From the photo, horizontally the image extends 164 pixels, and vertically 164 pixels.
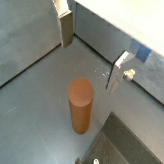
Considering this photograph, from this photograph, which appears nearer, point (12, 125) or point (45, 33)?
point (12, 125)

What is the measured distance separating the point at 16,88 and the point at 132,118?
0.312 m

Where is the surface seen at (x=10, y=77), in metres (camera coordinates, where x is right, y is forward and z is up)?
(-0.200, 0.286, 0.011)

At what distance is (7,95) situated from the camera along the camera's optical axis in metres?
0.269

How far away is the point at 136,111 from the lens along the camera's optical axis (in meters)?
0.250

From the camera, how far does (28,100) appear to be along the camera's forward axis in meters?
0.263

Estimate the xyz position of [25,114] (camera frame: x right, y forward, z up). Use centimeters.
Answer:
(-13.4, 24.5, -5.8)

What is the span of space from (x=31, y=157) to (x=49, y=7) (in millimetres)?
327

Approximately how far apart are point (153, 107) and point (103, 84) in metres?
0.132

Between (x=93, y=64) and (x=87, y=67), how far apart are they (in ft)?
0.073

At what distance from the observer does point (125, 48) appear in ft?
0.900

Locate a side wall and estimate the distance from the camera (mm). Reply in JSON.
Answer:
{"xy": [122, 144], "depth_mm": 198}

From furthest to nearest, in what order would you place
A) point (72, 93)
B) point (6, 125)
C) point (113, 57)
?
point (113, 57)
point (6, 125)
point (72, 93)

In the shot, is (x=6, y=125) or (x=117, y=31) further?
(x=117, y=31)

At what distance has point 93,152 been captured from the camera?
0.201 metres

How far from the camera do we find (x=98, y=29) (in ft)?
1.025

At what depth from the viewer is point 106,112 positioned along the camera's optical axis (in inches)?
9.78

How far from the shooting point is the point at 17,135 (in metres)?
0.222
